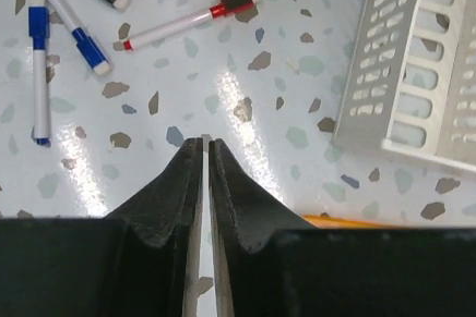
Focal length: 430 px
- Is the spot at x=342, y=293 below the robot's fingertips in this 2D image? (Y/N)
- Y.
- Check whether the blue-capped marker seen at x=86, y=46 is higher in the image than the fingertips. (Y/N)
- Y.
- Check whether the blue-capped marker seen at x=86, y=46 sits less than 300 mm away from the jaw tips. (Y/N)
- Y.
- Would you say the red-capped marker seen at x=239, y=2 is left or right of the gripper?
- Right.
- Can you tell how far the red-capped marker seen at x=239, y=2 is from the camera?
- 329 mm.
